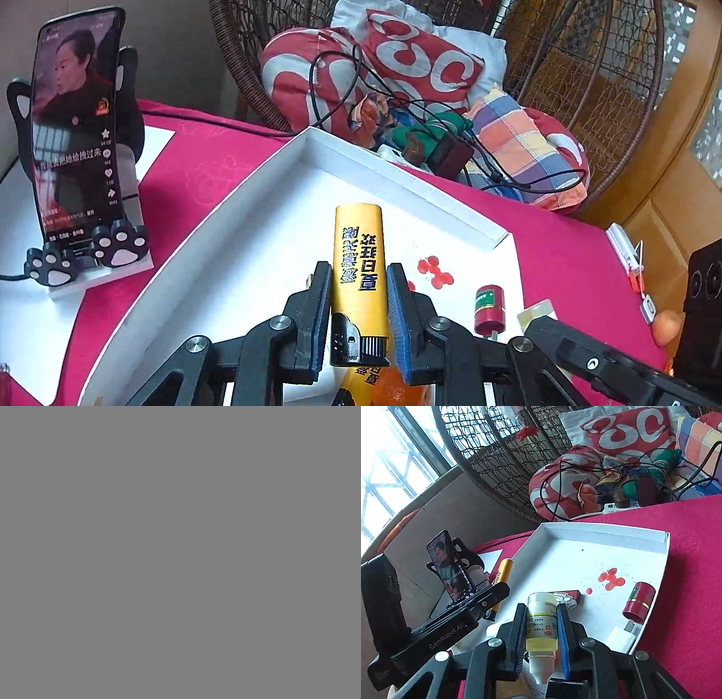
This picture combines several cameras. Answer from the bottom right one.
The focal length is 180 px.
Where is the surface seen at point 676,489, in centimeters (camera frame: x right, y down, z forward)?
(31.6, -15.3, 31.0)

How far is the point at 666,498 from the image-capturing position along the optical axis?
11.90 inches

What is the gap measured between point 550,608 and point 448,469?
0.77m

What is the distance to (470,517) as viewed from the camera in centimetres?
61.7

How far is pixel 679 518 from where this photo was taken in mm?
229

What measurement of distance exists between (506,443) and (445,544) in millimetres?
449

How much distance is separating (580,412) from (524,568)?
2.443 ft

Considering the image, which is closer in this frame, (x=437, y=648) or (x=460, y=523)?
(x=437, y=648)

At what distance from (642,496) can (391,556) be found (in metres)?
0.64

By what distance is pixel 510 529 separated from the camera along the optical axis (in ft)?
2.52

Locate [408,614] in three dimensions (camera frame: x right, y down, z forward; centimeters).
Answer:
(-38.5, 17.6, 38.5)

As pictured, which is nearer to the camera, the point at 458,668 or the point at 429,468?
the point at 458,668

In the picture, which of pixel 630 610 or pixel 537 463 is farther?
pixel 537 463

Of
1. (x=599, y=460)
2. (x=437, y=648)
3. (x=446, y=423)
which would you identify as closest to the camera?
(x=437, y=648)

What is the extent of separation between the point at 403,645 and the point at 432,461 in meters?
0.79

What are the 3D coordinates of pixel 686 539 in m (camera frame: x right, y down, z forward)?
(0.215, -0.022, 0.199)

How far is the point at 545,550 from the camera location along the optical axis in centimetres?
36.3

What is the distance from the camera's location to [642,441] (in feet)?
1.58

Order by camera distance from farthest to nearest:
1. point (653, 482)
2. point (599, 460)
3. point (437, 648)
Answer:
point (599, 460)
point (653, 482)
point (437, 648)

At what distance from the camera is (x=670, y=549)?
0.21 metres

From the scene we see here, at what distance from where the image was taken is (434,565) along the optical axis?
1.153ft

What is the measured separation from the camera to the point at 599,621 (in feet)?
0.66

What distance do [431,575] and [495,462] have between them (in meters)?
0.41
